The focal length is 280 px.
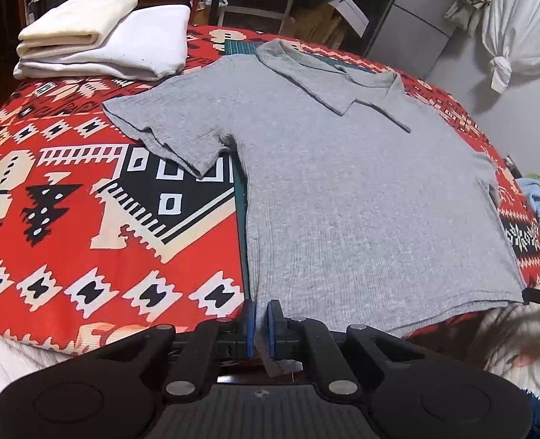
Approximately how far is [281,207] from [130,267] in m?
0.121

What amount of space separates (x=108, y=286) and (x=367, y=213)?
8.45 inches

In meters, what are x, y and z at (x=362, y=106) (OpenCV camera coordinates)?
(0.131, -0.161, 0.351)

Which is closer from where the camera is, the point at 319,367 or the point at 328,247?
the point at 319,367

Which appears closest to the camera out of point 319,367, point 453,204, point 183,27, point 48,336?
point 319,367

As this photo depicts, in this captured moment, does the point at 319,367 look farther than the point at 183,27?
No

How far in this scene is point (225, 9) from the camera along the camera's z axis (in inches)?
55.20

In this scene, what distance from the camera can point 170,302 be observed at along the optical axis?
15.6 cm

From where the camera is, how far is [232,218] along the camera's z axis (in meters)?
0.201

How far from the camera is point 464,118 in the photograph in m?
0.518

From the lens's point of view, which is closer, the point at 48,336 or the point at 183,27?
the point at 48,336

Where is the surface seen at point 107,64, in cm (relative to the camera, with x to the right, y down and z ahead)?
(-19.6, -19.5, 25.4)

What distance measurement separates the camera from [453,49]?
127.8 cm

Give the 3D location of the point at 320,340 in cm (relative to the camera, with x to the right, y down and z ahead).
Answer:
(1.7, 3.9, 8.1)

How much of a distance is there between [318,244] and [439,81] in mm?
2011

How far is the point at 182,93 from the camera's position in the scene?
26.9cm

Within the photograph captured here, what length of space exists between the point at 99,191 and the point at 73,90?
18.6cm

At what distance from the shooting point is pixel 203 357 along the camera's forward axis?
0.227 ft

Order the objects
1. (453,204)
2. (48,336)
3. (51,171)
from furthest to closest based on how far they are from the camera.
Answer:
(453,204) > (51,171) > (48,336)

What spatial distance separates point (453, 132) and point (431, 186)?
235 mm

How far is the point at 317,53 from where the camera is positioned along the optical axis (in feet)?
1.467

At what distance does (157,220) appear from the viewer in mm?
185

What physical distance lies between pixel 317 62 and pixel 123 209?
0.358 metres
